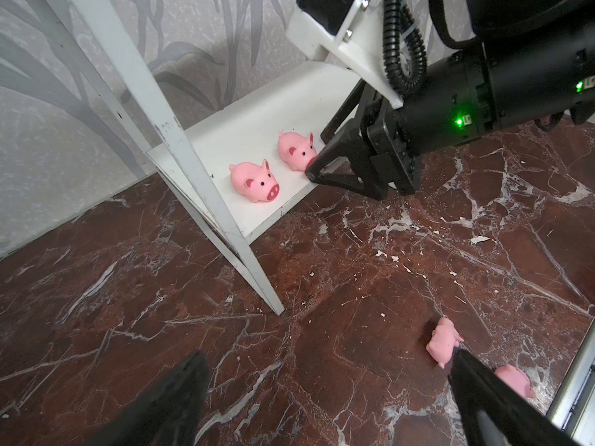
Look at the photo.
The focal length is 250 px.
Is the pink pig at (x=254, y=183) wider than 20 millimeters across?
=> yes
Is the pink-hooded figurine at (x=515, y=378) on the right-hand or left-hand side of the pink pig in this picture?
=> right
Tell me whether the pink-hooded figurine needs to go down or up in the image to reach the pink pig.
=> up
